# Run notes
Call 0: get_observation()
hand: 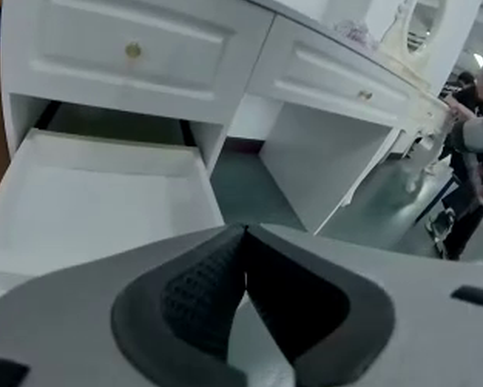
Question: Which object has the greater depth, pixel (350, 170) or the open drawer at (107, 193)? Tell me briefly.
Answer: Pixel (350, 170).

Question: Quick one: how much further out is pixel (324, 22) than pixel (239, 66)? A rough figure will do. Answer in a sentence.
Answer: It's 51 cm deeper.

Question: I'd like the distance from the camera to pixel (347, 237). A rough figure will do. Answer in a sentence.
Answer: The camera is 122 cm from pixel (347, 237).

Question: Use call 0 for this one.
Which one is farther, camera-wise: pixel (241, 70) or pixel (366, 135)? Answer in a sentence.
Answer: Pixel (366, 135) is deeper.

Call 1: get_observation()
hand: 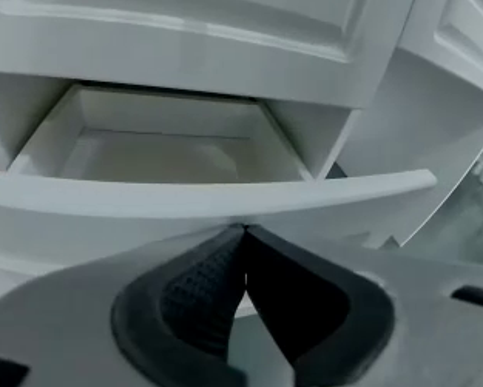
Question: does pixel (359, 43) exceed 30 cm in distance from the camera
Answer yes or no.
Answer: no

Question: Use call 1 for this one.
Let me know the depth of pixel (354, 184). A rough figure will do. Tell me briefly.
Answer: Depth: 14 cm.

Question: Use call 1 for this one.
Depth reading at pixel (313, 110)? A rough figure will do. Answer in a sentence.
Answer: That's 29 cm.

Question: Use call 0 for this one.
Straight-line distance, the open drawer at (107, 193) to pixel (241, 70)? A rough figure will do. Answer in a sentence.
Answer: It's about 34 cm.

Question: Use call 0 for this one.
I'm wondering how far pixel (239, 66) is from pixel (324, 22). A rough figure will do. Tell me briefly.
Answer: About 87 cm, straight-line.

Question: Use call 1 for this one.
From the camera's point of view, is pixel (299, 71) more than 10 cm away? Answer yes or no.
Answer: yes

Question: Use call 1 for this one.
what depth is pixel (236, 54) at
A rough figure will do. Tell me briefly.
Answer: Estimated at 15 cm.

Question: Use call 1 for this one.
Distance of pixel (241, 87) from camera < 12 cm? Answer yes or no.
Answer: no

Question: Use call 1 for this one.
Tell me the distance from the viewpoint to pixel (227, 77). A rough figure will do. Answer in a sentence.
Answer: It's about 16 cm away.

